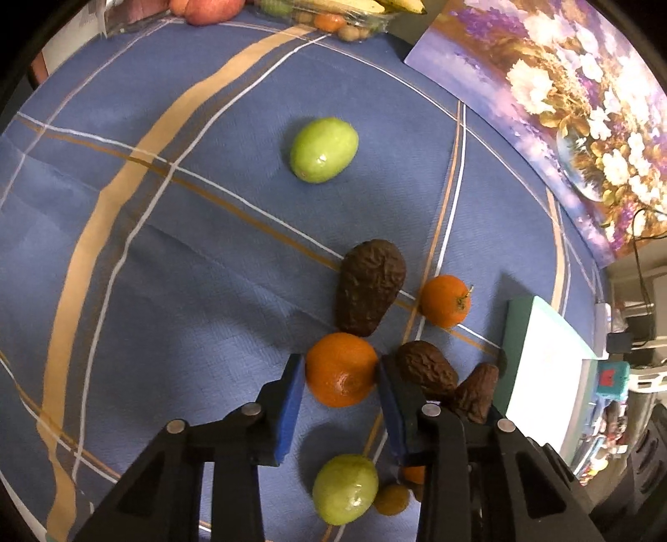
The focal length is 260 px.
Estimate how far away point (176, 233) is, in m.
0.13
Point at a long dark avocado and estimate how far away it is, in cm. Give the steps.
Location: (369, 292)
Edge pixels: (338, 278), (397, 295)
Span in pixels = √((397 - 338)² + (295 - 278)²) = 61 px
True span ≈ 3.5 cm
Distance = focal length × true span / span in pixels = 260 × 3.5 / 61 = 14.9 cm
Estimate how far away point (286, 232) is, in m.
0.15
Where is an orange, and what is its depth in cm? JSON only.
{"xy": [341, 368], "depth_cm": 11.7}
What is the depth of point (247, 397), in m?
0.13
